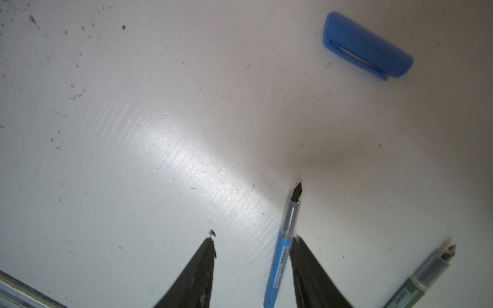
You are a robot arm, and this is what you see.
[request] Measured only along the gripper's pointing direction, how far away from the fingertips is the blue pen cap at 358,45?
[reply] 0.06 meters ahead.
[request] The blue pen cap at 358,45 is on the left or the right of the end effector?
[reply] Looks like right.
